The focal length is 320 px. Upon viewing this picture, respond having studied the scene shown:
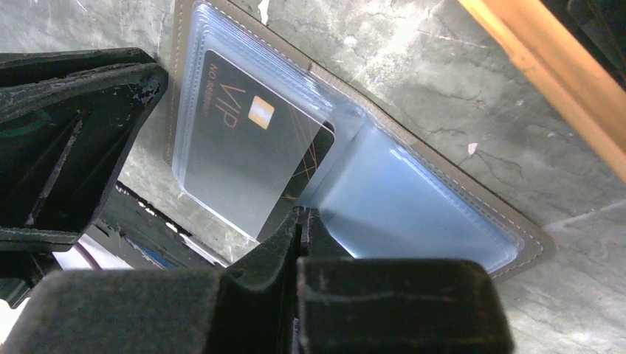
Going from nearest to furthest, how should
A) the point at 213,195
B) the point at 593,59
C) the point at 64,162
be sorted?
1. the point at 593,59
2. the point at 64,162
3. the point at 213,195

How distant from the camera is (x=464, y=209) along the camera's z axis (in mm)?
112

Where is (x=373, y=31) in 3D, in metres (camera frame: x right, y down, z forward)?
(0.017, -0.044, 0.098)

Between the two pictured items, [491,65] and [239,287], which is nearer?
[239,287]

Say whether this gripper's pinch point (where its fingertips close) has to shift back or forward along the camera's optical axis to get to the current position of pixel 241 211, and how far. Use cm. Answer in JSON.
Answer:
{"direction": "forward", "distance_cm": 2.0}

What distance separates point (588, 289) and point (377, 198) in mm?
78

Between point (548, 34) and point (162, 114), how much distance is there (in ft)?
0.553

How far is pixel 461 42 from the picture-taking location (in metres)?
0.089

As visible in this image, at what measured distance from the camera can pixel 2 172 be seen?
0.110m

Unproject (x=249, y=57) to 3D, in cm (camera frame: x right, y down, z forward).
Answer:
(-2.6, -4.4, 12.1)

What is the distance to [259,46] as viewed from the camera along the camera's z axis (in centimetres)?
11.7

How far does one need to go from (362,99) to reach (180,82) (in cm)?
8.9

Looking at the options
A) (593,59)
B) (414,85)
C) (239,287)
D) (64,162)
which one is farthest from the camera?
(64,162)

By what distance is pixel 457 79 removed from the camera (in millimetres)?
94

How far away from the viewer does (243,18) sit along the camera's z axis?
0.117 meters

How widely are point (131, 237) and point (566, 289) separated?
30.2 cm

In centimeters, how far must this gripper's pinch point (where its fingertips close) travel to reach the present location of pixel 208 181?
5.9

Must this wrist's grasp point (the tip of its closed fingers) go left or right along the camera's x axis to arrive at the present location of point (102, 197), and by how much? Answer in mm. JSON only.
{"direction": "left", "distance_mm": 88}

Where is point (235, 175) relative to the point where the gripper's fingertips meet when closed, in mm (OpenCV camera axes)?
(-35, -18, 7)

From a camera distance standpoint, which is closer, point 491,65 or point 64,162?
point 491,65

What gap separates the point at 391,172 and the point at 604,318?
0.091 meters

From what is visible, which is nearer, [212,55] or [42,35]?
[212,55]

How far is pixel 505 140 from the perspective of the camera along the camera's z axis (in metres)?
0.097

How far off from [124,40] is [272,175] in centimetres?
9.9

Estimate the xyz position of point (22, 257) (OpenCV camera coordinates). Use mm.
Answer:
(-114, 31, 121)

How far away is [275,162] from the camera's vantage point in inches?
5.42

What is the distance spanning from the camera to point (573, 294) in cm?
11.3
